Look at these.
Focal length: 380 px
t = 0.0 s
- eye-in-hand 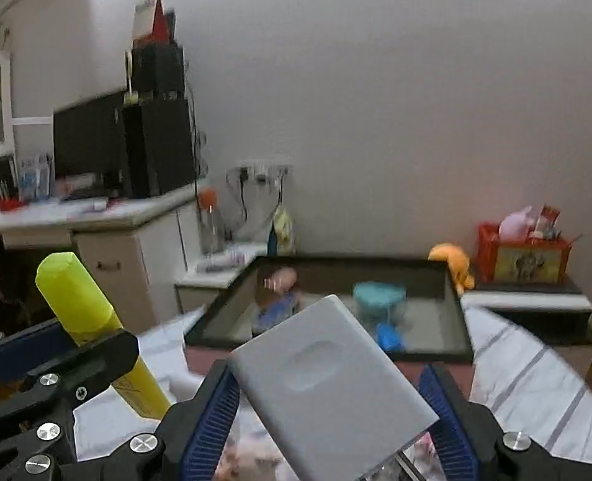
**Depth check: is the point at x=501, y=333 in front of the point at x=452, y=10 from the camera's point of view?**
Yes.

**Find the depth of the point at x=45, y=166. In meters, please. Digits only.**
1.84

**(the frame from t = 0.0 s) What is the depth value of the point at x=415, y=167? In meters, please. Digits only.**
1.38

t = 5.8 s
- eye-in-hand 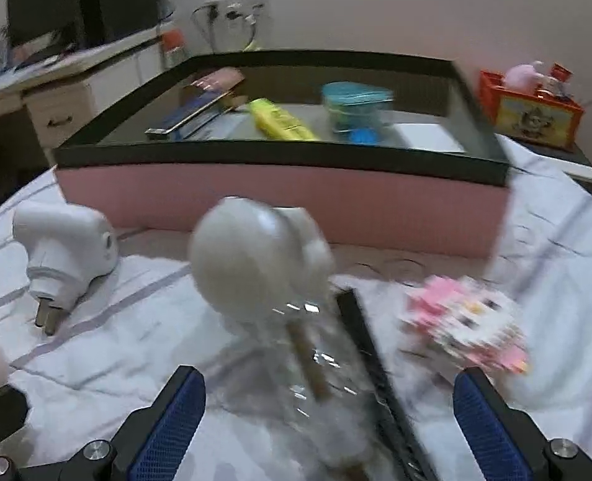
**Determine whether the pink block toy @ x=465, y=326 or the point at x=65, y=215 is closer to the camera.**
pink block toy @ x=465, y=326

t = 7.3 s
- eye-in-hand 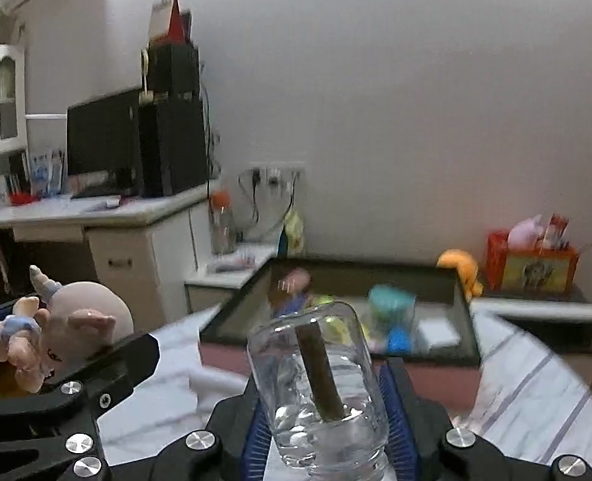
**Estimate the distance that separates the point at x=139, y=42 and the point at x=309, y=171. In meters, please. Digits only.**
1.07

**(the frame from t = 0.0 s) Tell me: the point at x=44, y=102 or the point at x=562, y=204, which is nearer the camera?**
point at x=562, y=204

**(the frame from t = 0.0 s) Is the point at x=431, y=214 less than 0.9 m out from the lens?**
No.

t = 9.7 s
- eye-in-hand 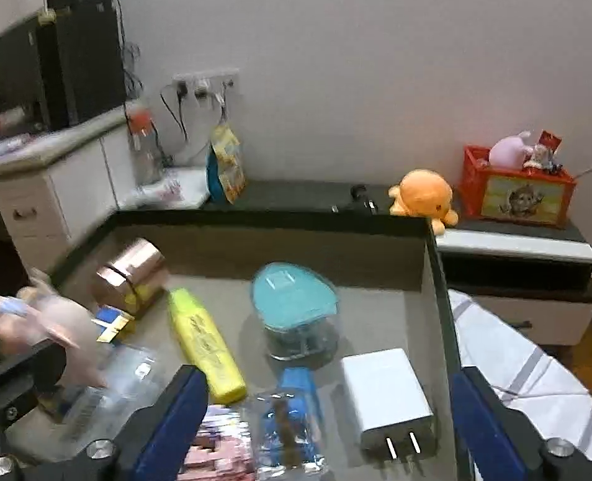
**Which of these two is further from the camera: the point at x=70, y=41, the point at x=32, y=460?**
point at x=70, y=41

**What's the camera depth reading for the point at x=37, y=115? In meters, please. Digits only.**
1.23

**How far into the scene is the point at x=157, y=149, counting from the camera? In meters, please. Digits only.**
1.27

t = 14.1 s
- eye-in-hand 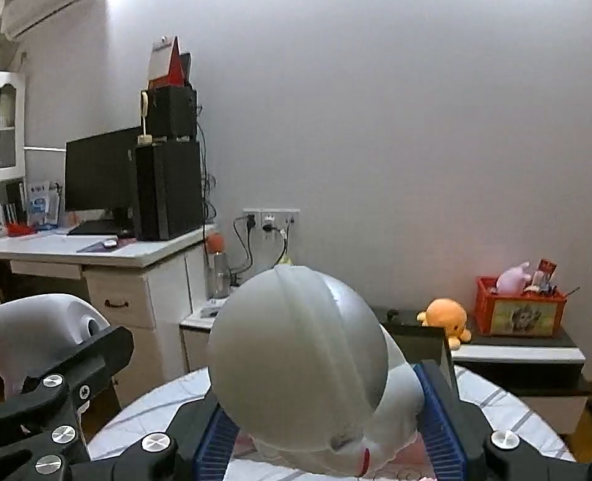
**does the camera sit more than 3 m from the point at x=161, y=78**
No.

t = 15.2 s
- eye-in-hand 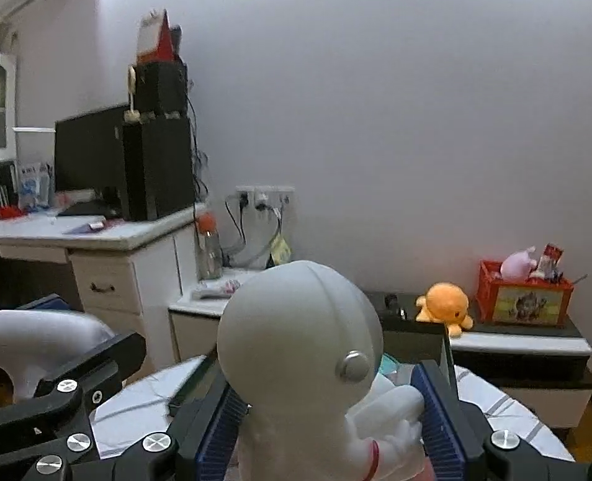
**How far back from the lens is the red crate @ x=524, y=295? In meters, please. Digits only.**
1.11

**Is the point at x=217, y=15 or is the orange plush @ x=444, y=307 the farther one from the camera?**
point at x=217, y=15

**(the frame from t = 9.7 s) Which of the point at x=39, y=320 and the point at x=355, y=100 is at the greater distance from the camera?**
point at x=355, y=100

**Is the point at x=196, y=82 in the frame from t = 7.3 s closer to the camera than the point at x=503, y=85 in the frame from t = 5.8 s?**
No.

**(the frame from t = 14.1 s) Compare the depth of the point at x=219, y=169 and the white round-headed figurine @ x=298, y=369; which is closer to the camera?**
white round-headed figurine @ x=298, y=369

